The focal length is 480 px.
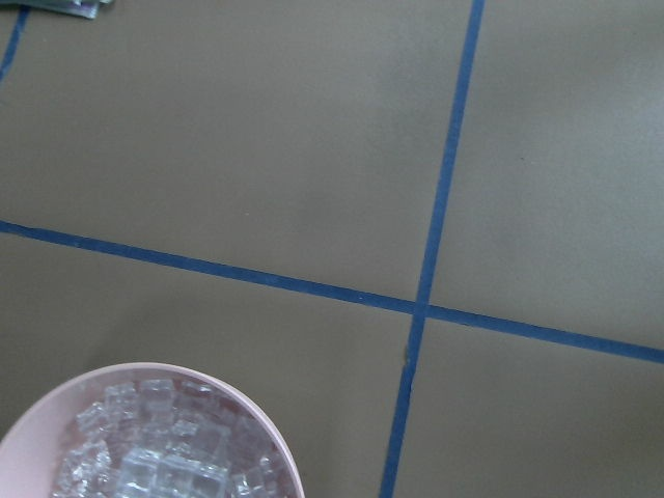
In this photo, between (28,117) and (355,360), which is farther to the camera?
(28,117)

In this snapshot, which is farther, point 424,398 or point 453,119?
point 453,119

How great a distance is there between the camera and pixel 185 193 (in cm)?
40.3

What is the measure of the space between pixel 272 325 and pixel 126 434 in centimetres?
12.6

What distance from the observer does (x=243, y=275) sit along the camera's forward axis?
390mm

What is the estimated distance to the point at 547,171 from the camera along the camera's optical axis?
0.38 meters

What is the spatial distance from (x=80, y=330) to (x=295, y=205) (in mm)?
203

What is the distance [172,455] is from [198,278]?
135 mm

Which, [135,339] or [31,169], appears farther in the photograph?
[31,169]

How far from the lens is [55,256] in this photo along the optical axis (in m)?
0.40

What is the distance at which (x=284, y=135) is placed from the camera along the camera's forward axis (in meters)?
0.40

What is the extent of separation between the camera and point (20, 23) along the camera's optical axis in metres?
0.44

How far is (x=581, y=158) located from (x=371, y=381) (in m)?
0.24

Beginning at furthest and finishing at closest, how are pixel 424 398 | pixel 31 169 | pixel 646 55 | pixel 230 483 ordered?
pixel 31 169
pixel 646 55
pixel 424 398
pixel 230 483

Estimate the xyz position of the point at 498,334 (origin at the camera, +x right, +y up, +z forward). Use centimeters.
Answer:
(12.7, -6.7, 36.9)

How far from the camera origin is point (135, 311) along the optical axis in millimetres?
391

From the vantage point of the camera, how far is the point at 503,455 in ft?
1.17

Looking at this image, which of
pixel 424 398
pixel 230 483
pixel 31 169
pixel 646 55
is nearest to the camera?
pixel 230 483

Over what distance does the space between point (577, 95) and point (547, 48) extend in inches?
1.88

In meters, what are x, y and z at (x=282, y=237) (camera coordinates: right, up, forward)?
(-0.041, 0.008, 0.392)

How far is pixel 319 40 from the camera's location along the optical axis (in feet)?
1.36

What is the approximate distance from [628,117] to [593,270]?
128mm

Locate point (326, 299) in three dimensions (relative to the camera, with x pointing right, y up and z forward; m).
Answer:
(-0.006, -0.041, 0.382)
